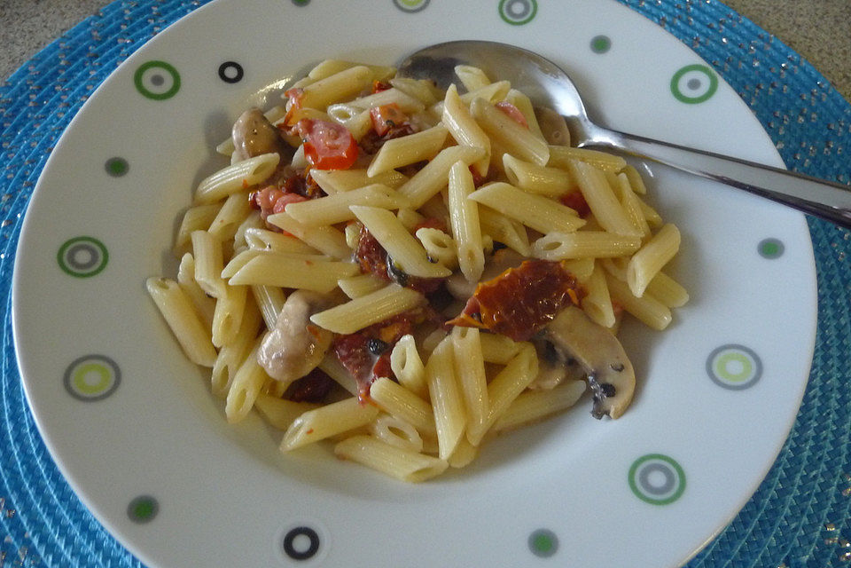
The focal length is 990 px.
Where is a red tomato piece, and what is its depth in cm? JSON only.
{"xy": [327, 144], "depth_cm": 39.2}
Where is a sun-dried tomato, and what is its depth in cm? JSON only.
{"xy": [521, 299], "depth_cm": 36.0}
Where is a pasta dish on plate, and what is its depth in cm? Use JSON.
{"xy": [412, 268], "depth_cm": 37.0}
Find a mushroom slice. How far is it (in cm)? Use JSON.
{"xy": [595, 359], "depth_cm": 35.6}
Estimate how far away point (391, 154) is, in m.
0.385
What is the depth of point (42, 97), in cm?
45.2
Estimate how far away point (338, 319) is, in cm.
35.9
